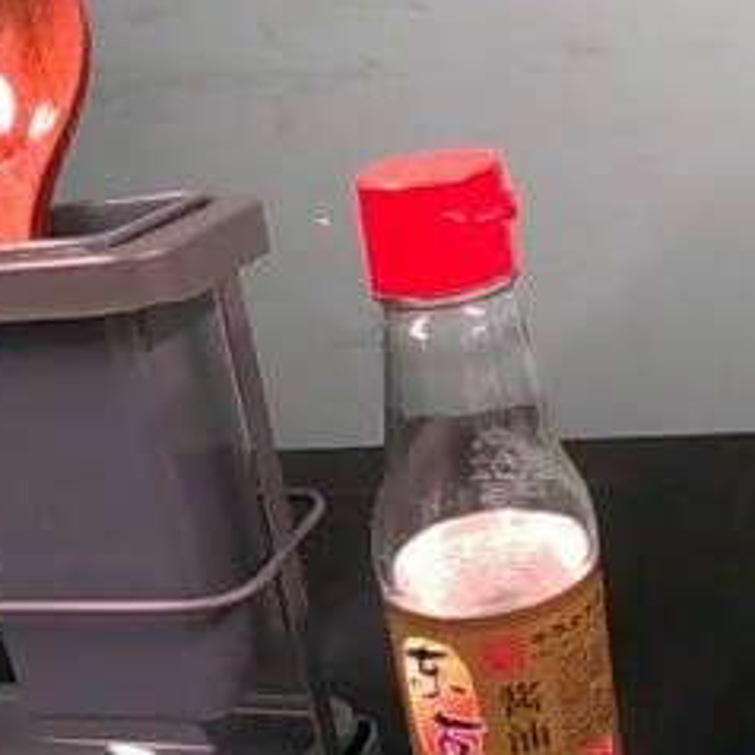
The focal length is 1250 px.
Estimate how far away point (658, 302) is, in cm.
85.6
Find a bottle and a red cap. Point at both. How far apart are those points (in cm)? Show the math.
Bottle: at (483, 512), depth ≈ 25.0 cm
Red cap: at (436, 207), depth ≈ 23.1 cm
Gap in the image plane ≈ 5.9 cm
Depth gap = 25.0 − 23.1 = 1.9 cm
Distance = √(gap in the image plane² + depth gap²) = √(5.9² + 1.9²) = 6.2 cm
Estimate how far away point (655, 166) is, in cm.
81.9
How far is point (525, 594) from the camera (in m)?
0.252
